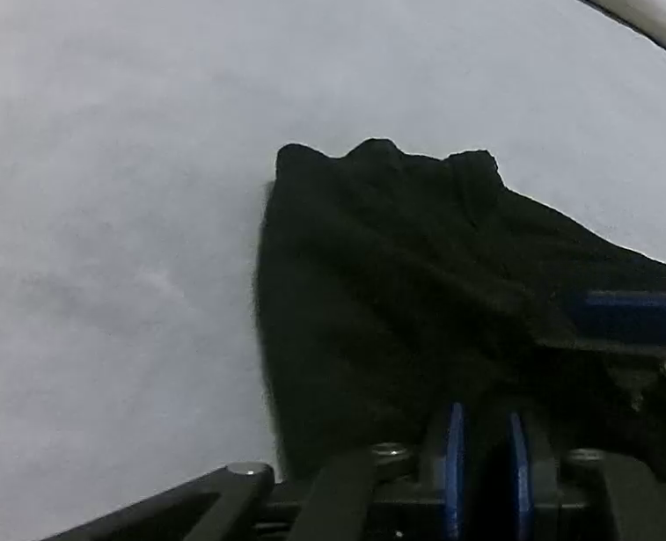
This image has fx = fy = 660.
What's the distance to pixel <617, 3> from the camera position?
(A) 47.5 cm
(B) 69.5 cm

(B)

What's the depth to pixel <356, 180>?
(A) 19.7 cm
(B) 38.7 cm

(A)

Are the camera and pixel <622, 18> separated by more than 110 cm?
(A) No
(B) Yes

(A)

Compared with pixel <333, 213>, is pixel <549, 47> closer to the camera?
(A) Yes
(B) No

(B)

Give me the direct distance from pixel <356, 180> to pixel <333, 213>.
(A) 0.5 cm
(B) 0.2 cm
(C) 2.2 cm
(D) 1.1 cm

(C)

